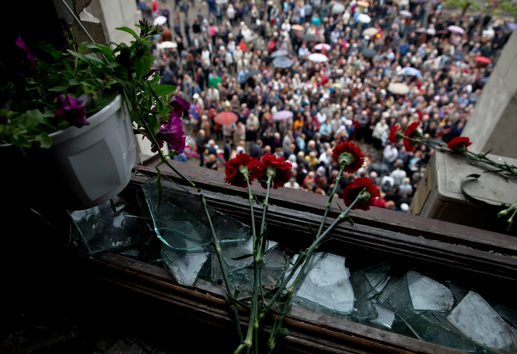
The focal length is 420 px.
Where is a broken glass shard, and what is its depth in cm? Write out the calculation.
Location: (185, 217)
Edges: (137, 195), (246, 239)
Size in the image = √((246 - 137)² + (239 - 195)²) = 118 px
Actual size ≈ 21.4 cm
Distance from the camera = focal length · actual size / size in the image = 420 · 21.4 / 118 = 76.2 cm
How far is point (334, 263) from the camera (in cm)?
76.5
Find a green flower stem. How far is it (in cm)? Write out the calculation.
Location: (222, 266)
Edges: (201, 193), (243, 342)
Size in the image = √((243 - 201)² + (342 - 193)²) = 155 px
Actual size ≈ 23.9 cm
Distance from the camera = focal length · actual size / size in the image = 420 · 23.9 / 155 = 64.8 cm
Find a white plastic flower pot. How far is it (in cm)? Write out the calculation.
Location: (94, 158)
Edges: (66, 207), (124, 103)
Size in the image = √((124 - 66)² + (207 - 103)²) = 119 px
Actual size ≈ 15.1 cm
Distance from the camera = focal length · actual size / size in the image = 420 · 15.1 / 119 = 53.3 cm
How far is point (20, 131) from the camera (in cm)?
44.1
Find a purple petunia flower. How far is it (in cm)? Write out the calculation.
Location: (171, 134)
Edges: (155, 152), (175, 96)
Size in the image = √((175 - 155)² + (152 - 96)²) = 59 px
Actual size ≈ 9.0 cm
Distance from the camera = focal length · actual size / size in the image = 420 · 9.0 / 59 = 64.1 cm
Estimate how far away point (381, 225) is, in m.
0.784
